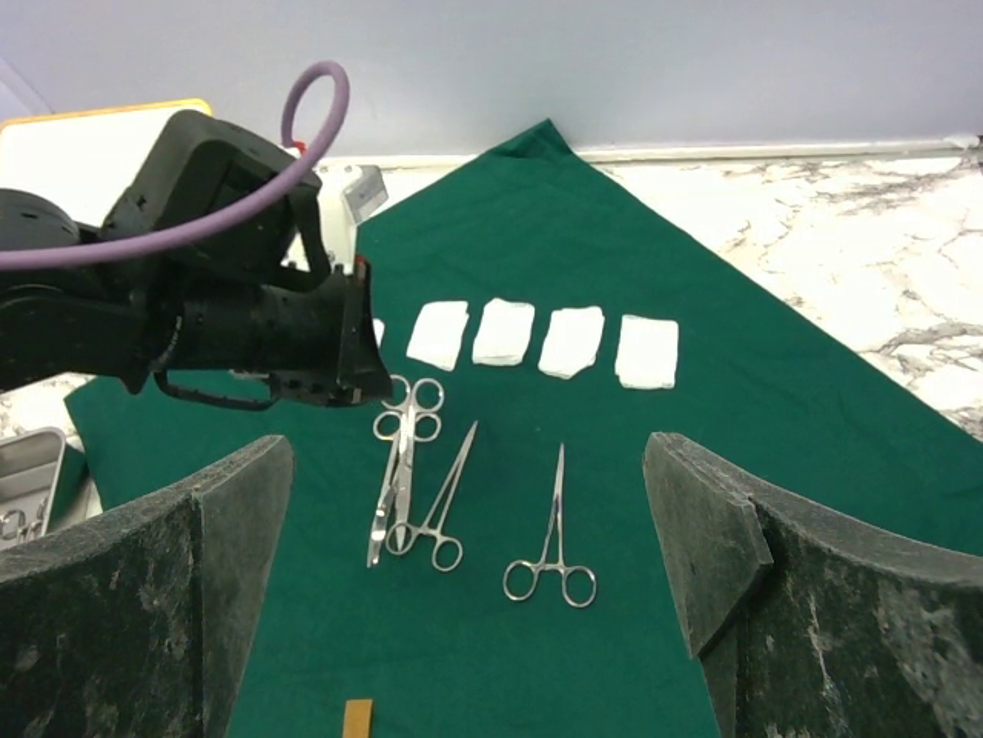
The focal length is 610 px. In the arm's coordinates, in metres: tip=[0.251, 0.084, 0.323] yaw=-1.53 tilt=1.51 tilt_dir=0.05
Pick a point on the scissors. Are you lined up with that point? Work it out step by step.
Scissors: at (541, 565)
Spot straight below the gripper: (571, 671)
Offset right in the image: about -0.015 m
Offset up in the image: about 0.071 m
Image right, in the arm's axes = (cos(yaw), sin(yaw)) = (cos(-1.53), sin(-1.53)) = (0.041, -0.999)
Image up, in the arm's axes = (-sin(yaw), cos(yaw)) = (0.999, 0.041)
Move = offset right * image right + offset up * image up = -0.015 * (0.041, -0.999) + 0.071 * (0.999, 0.041) = (0.070, 0.018) m
Goal = tip + move = (0.251, 0.084) + (0.070, 0.018) = (0.321, 0.102) m
Distance to move = sqrt(0.070^2 + 0.018^2) = 0.072 m
Lined up (within 0.02 m)? 0.072 >= 0.02, so no
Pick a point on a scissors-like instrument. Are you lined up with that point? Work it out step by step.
Scissors-like instrument: at (410, 411)
Spot straight below the gripper: (571, 671)
Offset right in the image: about -0.121 m
Offset up in the image: about 0.212 m
Image right, in the arm's axes = (cos(yaw), sin(yaw)) = (cos(-1.53), sin(-1.53)) = (0.041, -0.999)
Image up, in the arm's axes = (-sin(yaw), cos(yaw)) = (0.999, 0.041)
Move = offset right * image right + offset up * image up = -0.121 * (0.041, -0.999) + 0.212 * (0.999, 0.041) = (0.207, 0.130) m
Goal = tip + move = (0.251, 0.084) + (0.207, 0.130) = (0.458, 0.214) m
Distance to move = sqrt(0.207^2 + 0.130^2) = 0.244 m
Lined up (within 0.02 m)? 0.244 >= 0.02, so no
